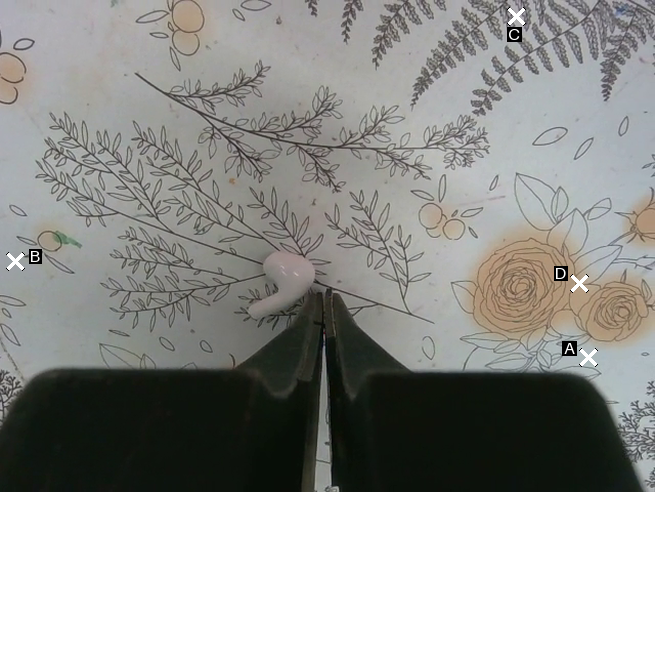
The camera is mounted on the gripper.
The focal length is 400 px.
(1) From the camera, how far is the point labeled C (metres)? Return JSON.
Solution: {"answer_m": 0.130}
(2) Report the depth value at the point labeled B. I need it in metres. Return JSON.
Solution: {"answer_m": 0.148}
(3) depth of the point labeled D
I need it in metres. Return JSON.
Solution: {"answer_m": 0.157}
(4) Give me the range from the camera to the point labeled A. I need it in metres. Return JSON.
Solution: {"answer_m": 0.167}
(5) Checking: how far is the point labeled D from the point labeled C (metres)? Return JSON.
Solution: {"answer_m": 0.101}
